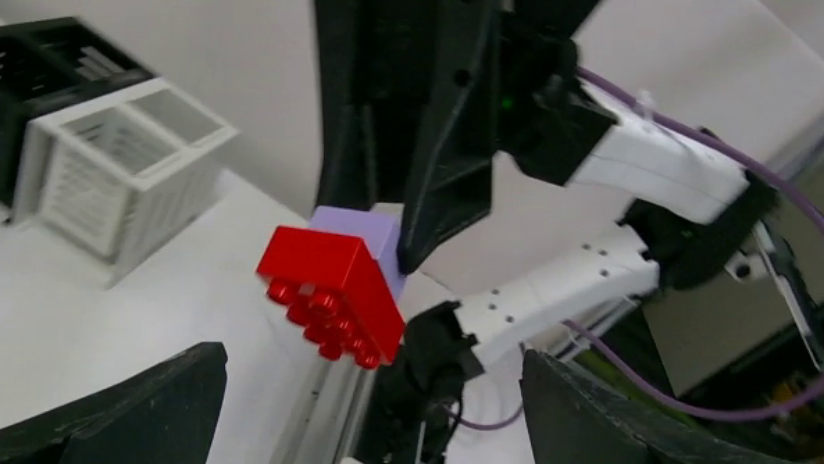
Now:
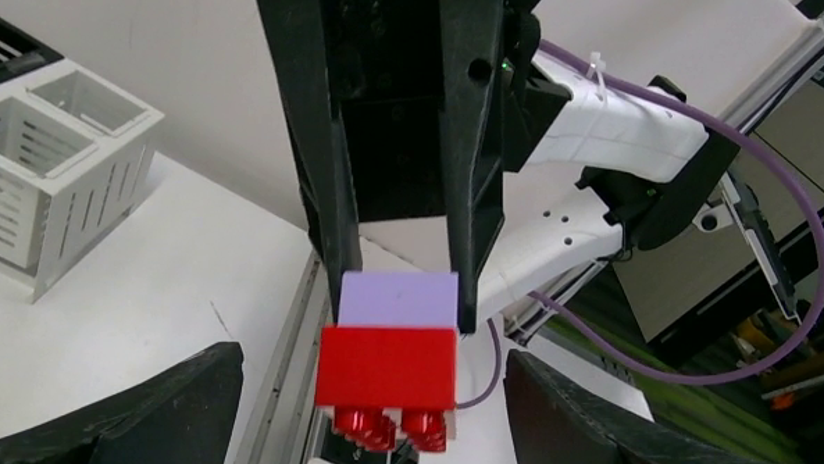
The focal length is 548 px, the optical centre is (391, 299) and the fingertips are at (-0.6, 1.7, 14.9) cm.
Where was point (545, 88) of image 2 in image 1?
[594, 108]
